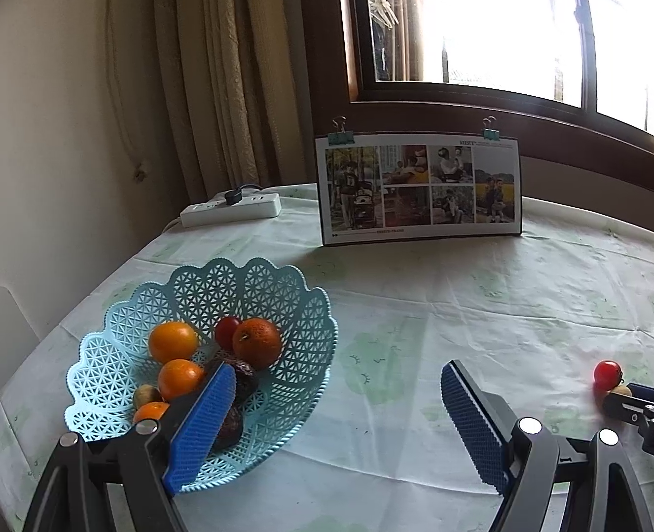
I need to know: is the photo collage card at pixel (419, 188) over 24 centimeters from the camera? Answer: yes
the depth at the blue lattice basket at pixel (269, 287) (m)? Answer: The camera is 0.264 meters from the blue lattice basket at pixel (269, 287).
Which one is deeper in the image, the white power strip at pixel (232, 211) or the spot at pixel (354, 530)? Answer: The white power strip at pixel (232, 211) lies farther out.
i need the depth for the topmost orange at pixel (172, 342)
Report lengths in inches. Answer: Approximately 8.8 inches.
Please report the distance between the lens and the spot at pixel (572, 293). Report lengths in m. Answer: Roughly 0.263 meters.
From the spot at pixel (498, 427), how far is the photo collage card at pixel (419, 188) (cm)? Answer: I get 35.1 centimeters.
